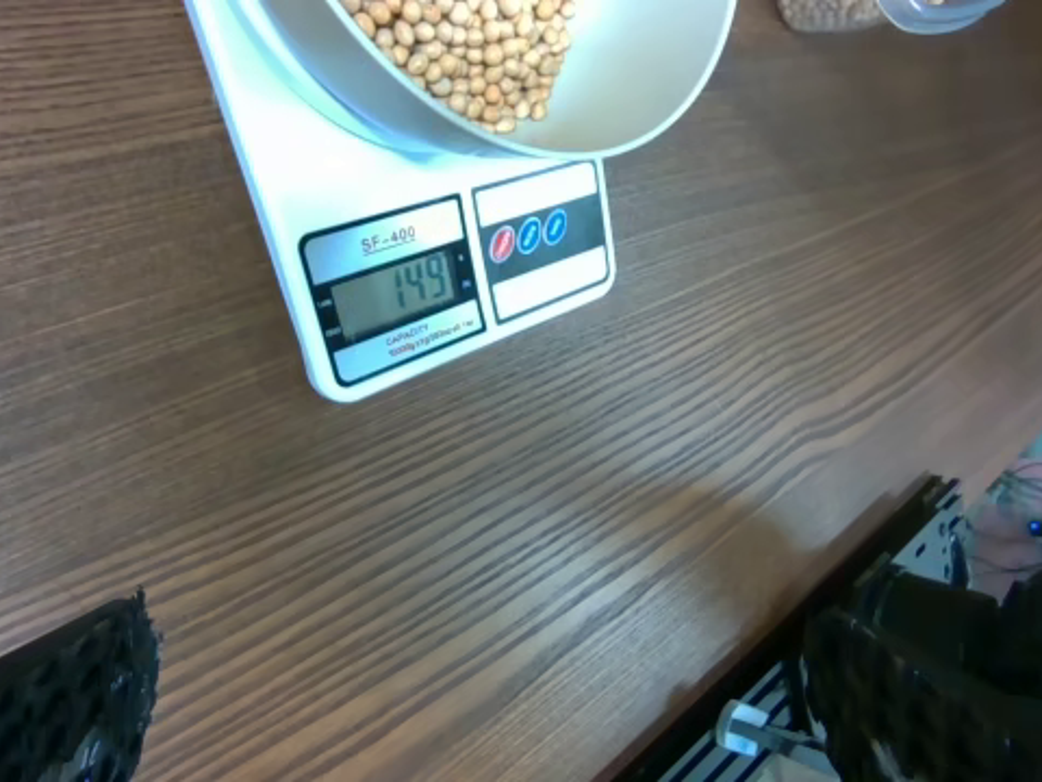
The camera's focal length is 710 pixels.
1. gripper aperture needed for the display? (Unit: centimetres) Reply in plain English.
2.0 cm or so.
2. how far the scale seen at column 441, row 248 from the display seen at column 402, row 292
(Unit: centimetres) Reply in plain English.
approx 2.3 cm
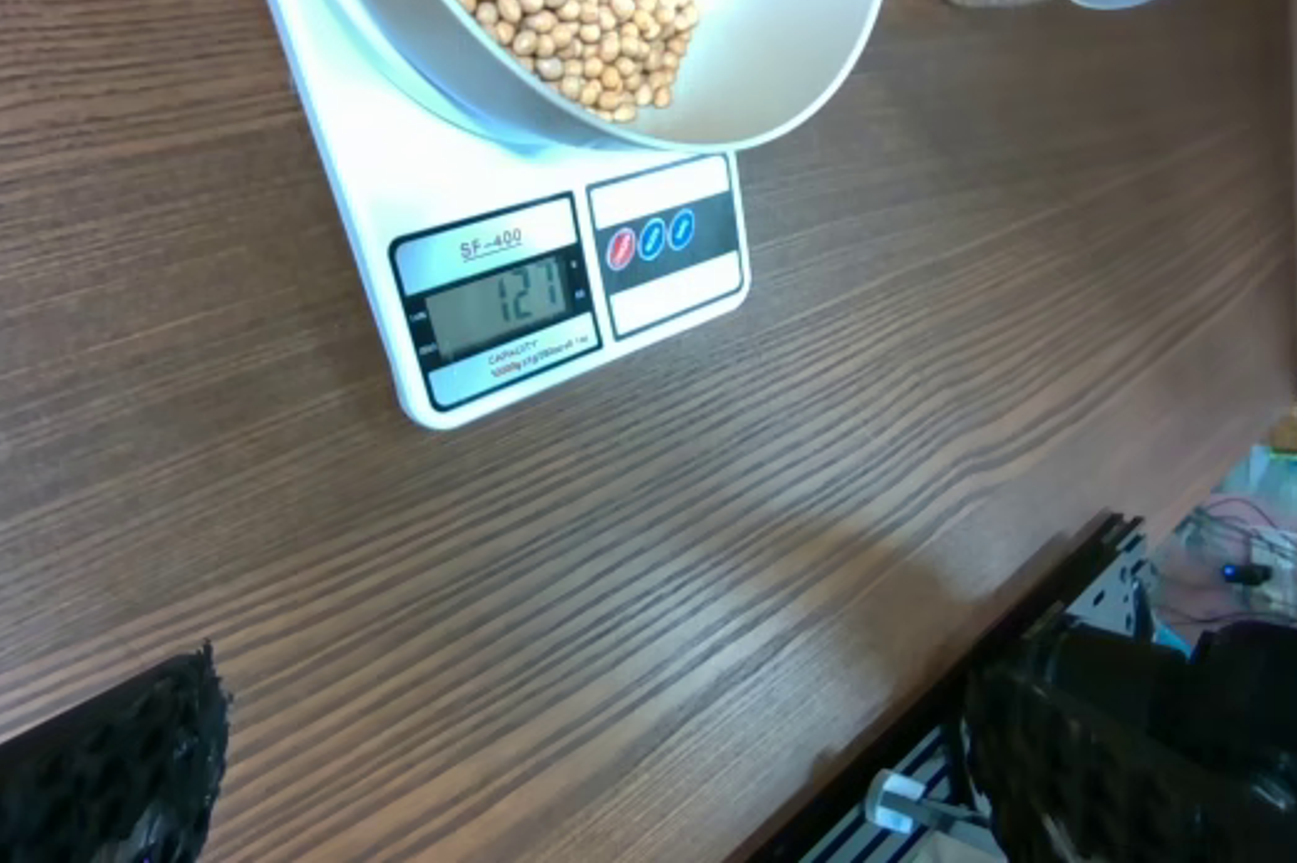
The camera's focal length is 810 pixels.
3. how far the scale seen at column 551, row 254 from the display seen at column 484, row 308
(Unit: centimetres) Reply in plain English.
approx 3.0 cm
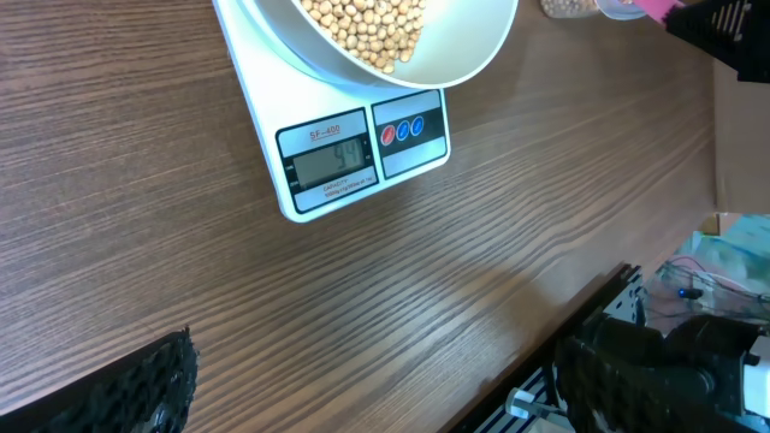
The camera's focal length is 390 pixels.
4. how far the scale seen at column 354, row 137 from the white bowl seen at column 466, row 29
(Unit: centimetres) Reply in plain English.
approx 9.8 cm
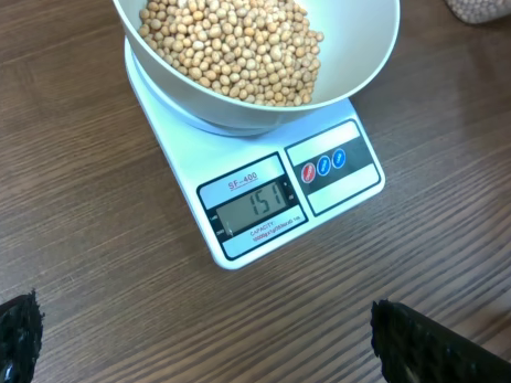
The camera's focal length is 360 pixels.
5. how far the bowl seen at column 353, row 14 from the display seen at column 261, row 202
(Unit: centimetres) Reply in plain English.
approx 14.0 cm
